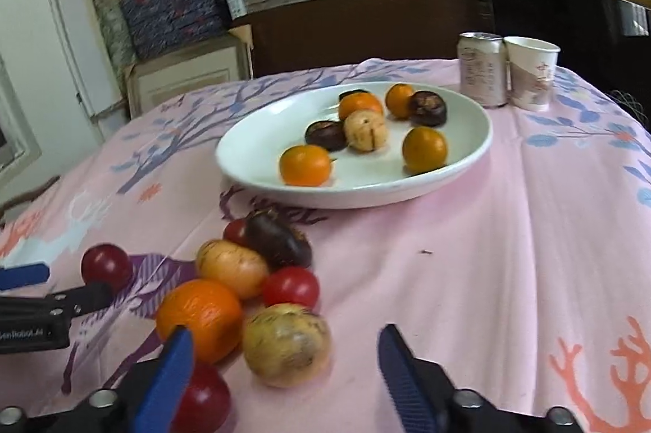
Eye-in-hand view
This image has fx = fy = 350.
**Which of the dark fruit @ 427,106 or the speckled yellow fruit @ 286,344 could the wrist camera touch with a longer straight move?**
the dark fruit

**With y measured upward from the image's bottom edge, is the y of the speckled yellow fruit @ 286,344 less than the y of the paper cup?**
yes

**If the dark fruit @ 427,106 and the paper cup exchange spots in this image, where does the paper cup sit relative to the dark fruit @ 427,106, right or left?**
left

**If the dark fruit @ 427,106 were moved halfway toward the paper cup, would it then be left of the paper cup in the camera's view?**
yes

**Starting at the camera, which would the arm touch after the longer straight move, the paper cup or the speckled yellow fruit @ 286,344?**
the paper cup

